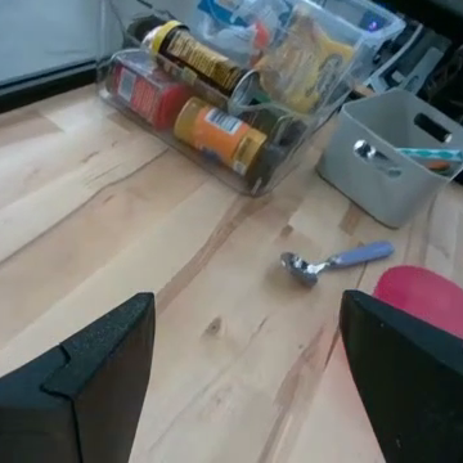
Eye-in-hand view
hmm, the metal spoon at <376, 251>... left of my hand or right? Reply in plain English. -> The answer is right.
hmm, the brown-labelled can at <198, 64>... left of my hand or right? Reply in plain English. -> The answer is left.
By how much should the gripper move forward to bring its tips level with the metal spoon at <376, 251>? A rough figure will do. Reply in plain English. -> Still 0.29 metres.
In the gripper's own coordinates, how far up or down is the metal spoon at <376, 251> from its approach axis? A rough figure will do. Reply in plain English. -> Go 0.10 metres down.
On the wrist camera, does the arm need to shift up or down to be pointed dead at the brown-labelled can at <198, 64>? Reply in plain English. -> Looks like up.
